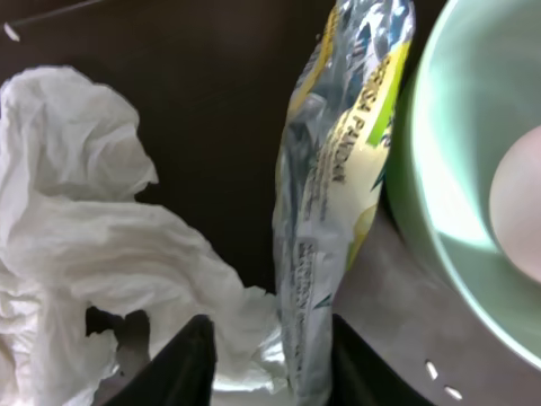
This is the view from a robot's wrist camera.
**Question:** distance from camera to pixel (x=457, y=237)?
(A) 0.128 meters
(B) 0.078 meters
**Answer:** A

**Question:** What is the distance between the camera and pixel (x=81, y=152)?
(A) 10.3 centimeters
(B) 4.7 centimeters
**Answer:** A

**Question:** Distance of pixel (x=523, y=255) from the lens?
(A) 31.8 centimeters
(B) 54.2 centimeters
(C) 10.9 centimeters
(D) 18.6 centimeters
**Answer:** C

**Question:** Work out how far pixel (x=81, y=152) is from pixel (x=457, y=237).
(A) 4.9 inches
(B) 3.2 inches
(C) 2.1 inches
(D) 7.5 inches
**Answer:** A

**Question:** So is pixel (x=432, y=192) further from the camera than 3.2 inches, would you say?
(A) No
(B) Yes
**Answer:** B

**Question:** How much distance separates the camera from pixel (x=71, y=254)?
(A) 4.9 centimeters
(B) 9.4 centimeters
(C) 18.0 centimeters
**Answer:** B

